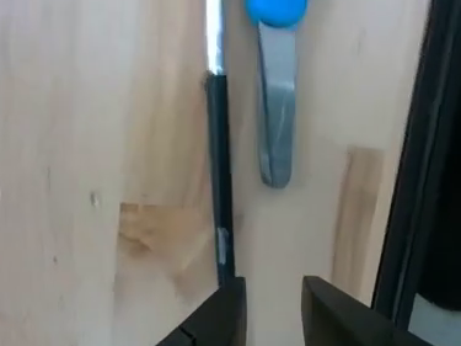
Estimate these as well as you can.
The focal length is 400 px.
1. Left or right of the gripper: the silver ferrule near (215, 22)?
It's left for the silver ferrule near (215, 22).
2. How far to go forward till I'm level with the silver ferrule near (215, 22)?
About 0.031 metres along the axis.
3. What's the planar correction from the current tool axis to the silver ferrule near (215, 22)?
Shift 0.017 metres to the left and 0.070 metres up.
